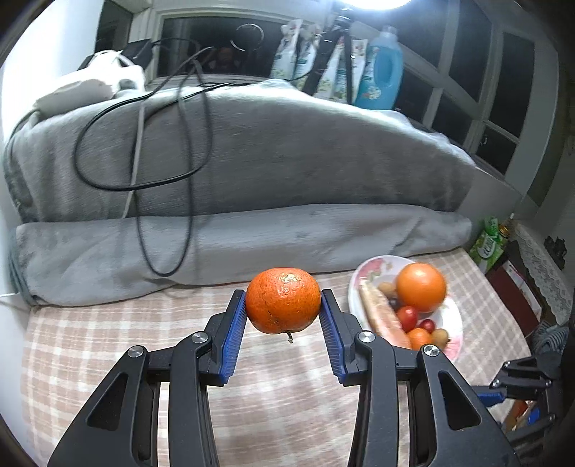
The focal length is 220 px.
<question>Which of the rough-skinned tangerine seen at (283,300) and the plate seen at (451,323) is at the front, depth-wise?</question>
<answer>The rough-skinned tangerine sits closer.</answer>
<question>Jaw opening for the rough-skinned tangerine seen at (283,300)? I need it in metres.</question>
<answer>Looks like 0.038 m.</answer>
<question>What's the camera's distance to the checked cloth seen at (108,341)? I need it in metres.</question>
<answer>0.159 m from the camera.</answer>
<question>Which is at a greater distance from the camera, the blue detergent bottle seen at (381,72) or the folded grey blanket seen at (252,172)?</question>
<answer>The blue detergent bottle is further away.</answer>
